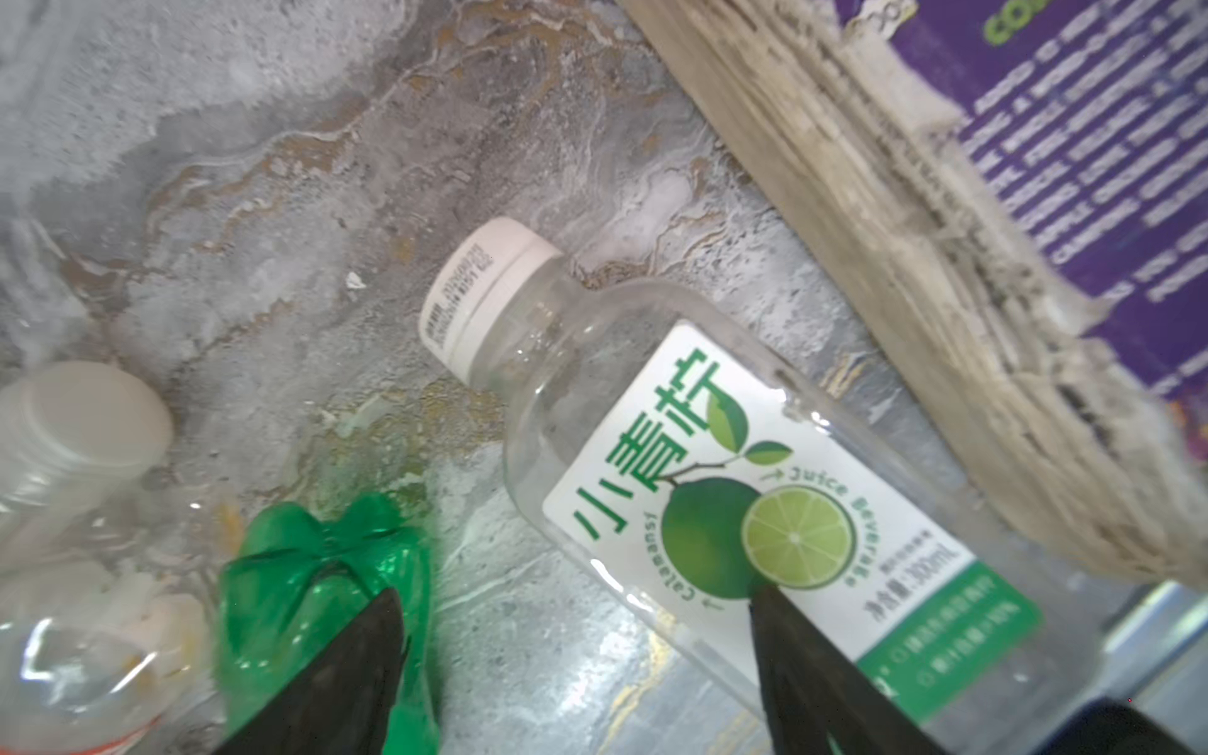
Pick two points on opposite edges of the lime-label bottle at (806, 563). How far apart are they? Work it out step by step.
Actual size ≈ 20.7 cm
Endpoints: (437, 279), (1015, 723)
Size in the image = sqrt((1015 - 437)^2 + (723 - 279)^2) = 729 px
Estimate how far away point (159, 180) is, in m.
0.149
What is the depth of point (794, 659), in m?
0.068
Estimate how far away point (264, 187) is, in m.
0.144
